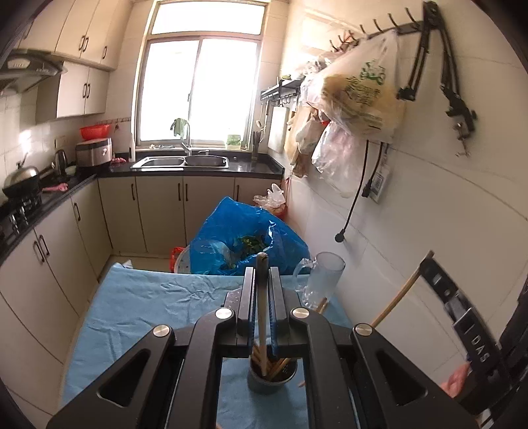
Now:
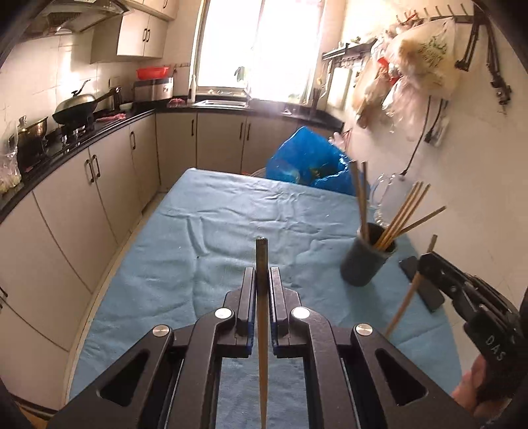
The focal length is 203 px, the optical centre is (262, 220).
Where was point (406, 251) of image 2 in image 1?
hidden
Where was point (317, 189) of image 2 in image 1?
[236, 278]
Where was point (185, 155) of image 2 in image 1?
[130, 220]
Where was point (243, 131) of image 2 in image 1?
[181, 192]
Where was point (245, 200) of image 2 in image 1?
[159, 306]
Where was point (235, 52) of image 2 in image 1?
[174, 102]
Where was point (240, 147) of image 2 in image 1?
[180, 208]
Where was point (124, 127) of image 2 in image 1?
[66, 200]
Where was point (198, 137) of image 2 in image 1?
[139, 201]
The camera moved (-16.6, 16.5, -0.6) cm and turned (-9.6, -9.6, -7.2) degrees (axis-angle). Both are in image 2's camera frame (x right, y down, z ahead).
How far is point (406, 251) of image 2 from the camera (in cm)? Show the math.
Match in image 1: hidden, so can't triangulate
Estimated depth ≈ 45.5 cm
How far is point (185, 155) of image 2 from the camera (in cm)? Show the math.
Match in image 1: (130, 220)
Lens distortion: too large to triangulate
Estimated depth ≈ 150.9 cm
